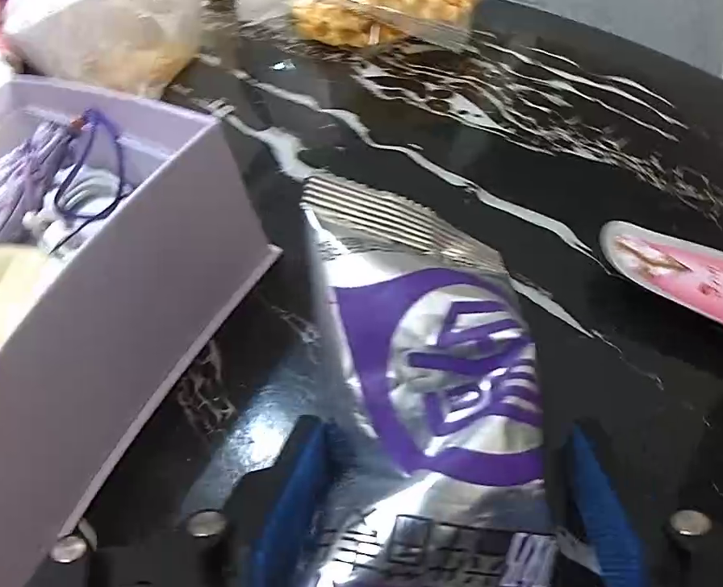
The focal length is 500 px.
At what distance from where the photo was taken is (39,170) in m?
0.19

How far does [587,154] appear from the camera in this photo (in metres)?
0.18

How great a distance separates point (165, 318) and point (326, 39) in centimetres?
19.6

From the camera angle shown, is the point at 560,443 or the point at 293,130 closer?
the point at 560,443

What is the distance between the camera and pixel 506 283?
0.370 feet

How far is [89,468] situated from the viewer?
0.13m

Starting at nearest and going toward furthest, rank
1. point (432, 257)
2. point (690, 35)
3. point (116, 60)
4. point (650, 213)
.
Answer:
point (432, 257), point (650, 213), point (116, 60), point (690, 35)

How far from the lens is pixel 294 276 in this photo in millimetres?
167

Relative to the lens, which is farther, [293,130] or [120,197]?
[293,130]

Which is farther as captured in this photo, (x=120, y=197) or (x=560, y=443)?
(x=120, y=197)

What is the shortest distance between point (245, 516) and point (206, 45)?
32.3cm

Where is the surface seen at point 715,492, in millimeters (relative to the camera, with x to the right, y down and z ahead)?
(92, 54, 100)

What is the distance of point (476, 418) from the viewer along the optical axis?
9.0cm

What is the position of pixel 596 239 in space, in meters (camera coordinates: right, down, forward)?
(0.080, -0.019, 0.156)

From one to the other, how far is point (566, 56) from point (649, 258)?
0.16m

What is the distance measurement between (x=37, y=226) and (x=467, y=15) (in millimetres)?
230

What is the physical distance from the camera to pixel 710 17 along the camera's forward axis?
13.18 inches

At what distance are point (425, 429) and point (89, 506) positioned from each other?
11.3cm

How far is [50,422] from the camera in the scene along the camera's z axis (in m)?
0.11

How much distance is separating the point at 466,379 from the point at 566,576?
0.190 feet

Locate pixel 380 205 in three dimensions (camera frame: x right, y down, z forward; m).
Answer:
(0.004, -0.021, 0.117)

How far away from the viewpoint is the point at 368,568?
7.4 centimetres

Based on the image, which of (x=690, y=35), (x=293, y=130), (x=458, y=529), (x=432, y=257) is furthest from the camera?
(x=690, y=35)
